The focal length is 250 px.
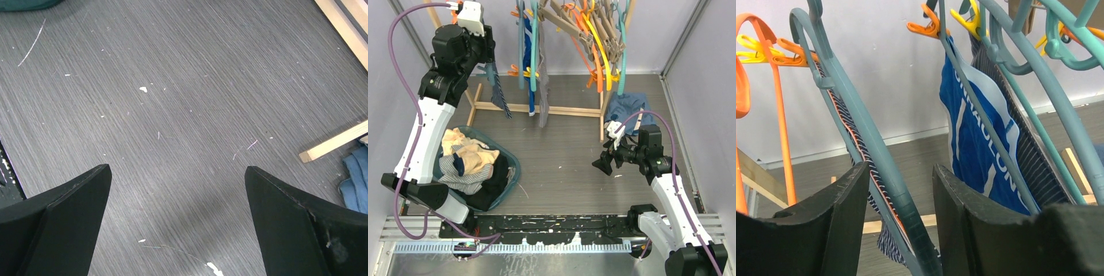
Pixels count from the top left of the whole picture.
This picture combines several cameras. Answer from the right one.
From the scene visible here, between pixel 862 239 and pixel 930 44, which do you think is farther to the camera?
pixel 862 239

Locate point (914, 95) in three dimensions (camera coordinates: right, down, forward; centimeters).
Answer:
(-1.4, -10.3, 59.9)

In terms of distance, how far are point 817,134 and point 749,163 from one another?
1.158 ft

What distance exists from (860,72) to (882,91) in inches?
2.81

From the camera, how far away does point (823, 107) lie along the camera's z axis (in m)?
0.558

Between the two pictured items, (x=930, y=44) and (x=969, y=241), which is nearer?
(x=969, y=241)

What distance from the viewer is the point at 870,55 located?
485 mm

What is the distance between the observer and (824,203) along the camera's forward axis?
0.269 feet

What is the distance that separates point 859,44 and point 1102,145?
0.633 m

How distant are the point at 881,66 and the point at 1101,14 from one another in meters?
0.379

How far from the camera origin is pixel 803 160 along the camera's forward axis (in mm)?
668

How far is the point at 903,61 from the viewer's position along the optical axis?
51.5 centimetres

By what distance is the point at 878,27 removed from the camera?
0.443 m

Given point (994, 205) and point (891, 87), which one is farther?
point (891, 87)

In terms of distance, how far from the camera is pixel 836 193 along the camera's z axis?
92 mm

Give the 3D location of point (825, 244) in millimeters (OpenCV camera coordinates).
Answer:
(-25, 28, 63)
